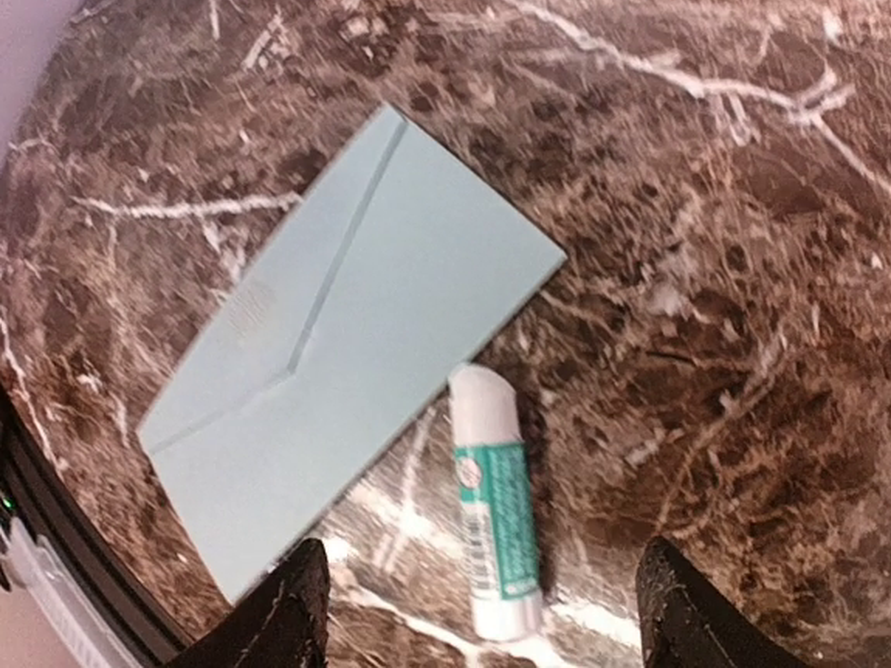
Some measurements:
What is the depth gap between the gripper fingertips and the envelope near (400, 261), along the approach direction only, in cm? 12.9 centimetres
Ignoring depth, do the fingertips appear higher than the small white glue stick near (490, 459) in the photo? No
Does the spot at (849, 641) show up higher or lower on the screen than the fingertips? Lower
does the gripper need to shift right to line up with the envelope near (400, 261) No
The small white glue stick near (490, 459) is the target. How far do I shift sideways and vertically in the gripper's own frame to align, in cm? 0.2 centimetres right, 2.6 centimetres down
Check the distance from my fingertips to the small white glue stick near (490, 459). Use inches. 2.6 inches
